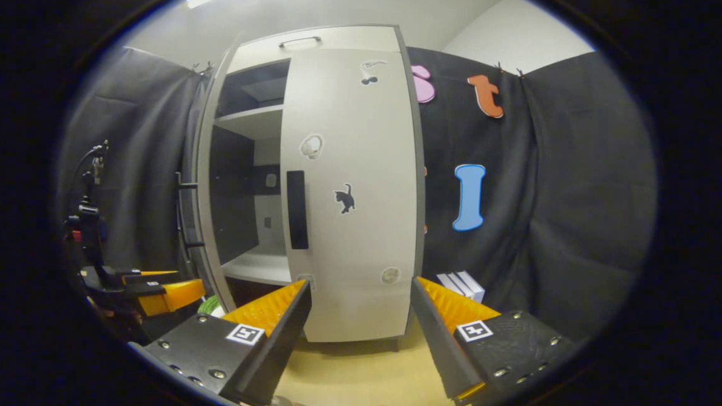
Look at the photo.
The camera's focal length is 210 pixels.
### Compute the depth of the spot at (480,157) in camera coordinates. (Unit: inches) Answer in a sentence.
The spot at (480,157) has a depth from the camera of 28.7 inches.

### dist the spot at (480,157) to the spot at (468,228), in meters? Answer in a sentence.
The segment joining the spot at (480,157) and the spot at (468,228) has a length of 0.350 meters.

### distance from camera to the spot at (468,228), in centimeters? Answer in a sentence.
The estimated depth of the spot at (468,228) from the camera is 77.7 centimeters.

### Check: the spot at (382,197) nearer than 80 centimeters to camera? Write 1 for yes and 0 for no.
1

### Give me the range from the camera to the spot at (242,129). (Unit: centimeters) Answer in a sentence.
From the viewpoint of this photo, the spot at (242,129) is 48.1 centimeters away.

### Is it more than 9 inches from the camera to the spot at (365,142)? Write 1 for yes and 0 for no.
1

